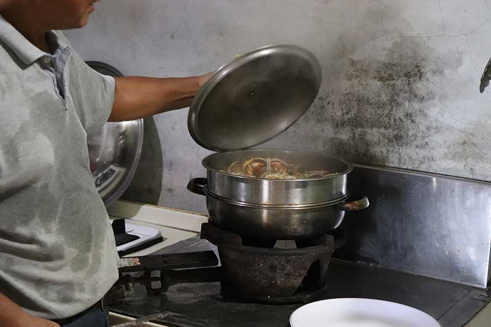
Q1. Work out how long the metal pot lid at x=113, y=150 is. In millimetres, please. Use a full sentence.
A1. Measured end to end, the metal pot lid at x=113, y=150 is approximately 400 millimetres.

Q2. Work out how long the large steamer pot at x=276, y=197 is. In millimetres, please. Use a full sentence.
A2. Measured end to end, the large steamer pot at x=276, y=197 is approximately 425 millimetres.

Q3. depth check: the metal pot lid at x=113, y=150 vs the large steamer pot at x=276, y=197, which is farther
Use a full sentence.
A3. Seen from the camera, of the metal pot lid at x=113, y=150 and the large steamer pot at x=276, y=197 the further one is the metal pot lid.

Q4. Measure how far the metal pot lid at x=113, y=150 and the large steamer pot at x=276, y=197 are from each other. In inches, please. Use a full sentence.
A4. From the metal pot lid at x=113, y=150 to the large steamer pot at x=276, y=197 it is 32.7 inches.

